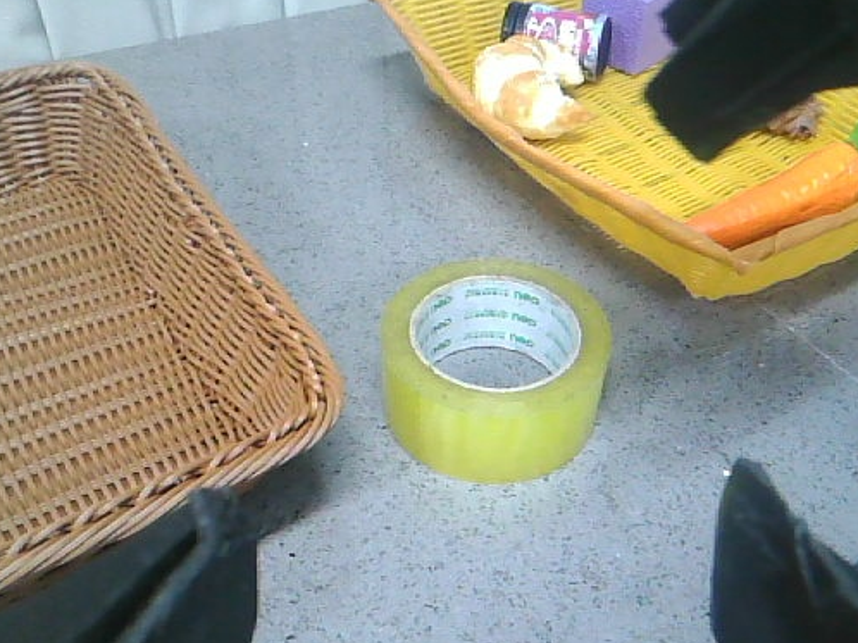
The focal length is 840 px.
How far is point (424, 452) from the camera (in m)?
0.392
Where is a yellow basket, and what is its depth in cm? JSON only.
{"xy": [626, 173], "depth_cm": 57.3}
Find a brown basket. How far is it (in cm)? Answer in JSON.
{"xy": [138, 366], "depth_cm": 41.3}
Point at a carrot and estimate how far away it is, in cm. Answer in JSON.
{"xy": [824, 181], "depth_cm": 50.8}
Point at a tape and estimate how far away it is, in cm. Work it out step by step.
Pixel: (476, 431)
Endpoints: (385, 370), (605, 370)
Size in pixels = 605 − 385 = 220 px
Physical size ≈ 10.0 cm
Depth = focal length × physical size / size in pixels = 840 × 10.0 / 220 = 38.2 cm
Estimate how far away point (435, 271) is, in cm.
42.8
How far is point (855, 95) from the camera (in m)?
0.607
